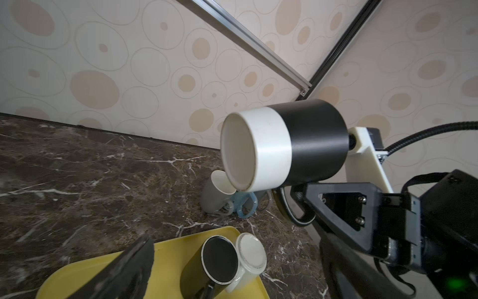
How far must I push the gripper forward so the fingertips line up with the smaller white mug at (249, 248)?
Still 18 centimetres.
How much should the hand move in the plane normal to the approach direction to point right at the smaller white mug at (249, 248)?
It's 3 centimetres to the right and 26 centimetres down.
